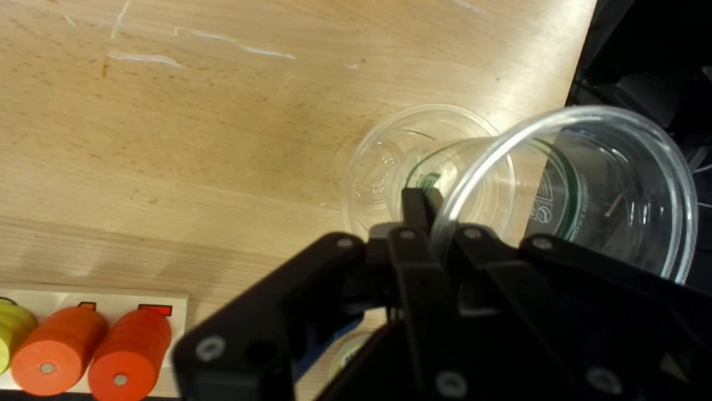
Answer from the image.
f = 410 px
Query: Using depth, how far is point (156, 336) from point (428, 210)? Report lengths in centimetres. Return JSON.
Result: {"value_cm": 20.2}
Query: Using depth, how far is point (463, 54) from point (246, 286)? Report lengths in centimetres. Return JSON.
Result: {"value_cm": 24.0}
Query: Using depth, how far is point (497, 153) from point (112, 291)? Report lengths in centimetres. Return JSON.
Result: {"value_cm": 26.9}
